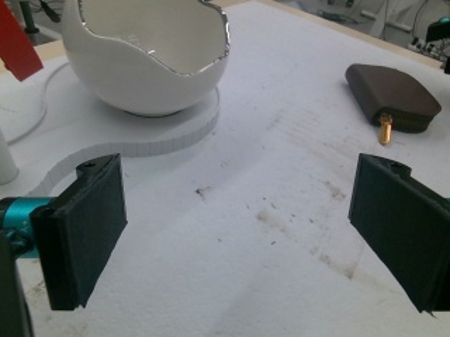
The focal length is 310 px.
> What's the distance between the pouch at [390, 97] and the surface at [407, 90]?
1.6 inches
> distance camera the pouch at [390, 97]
13.8 inches
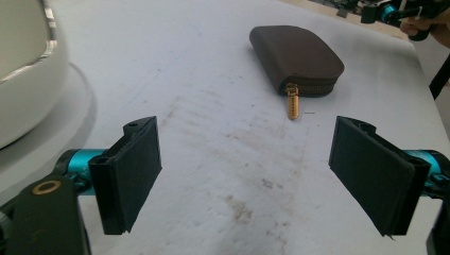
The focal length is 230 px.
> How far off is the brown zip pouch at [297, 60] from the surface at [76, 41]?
9.6 inches
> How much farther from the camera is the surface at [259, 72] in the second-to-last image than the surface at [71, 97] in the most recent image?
8.5 inches
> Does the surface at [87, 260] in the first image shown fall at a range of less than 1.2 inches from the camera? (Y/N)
N
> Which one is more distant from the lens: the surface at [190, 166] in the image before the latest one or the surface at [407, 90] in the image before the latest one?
the surface at [407, 90] in the image before the latest one
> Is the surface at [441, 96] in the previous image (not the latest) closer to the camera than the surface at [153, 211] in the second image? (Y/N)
N
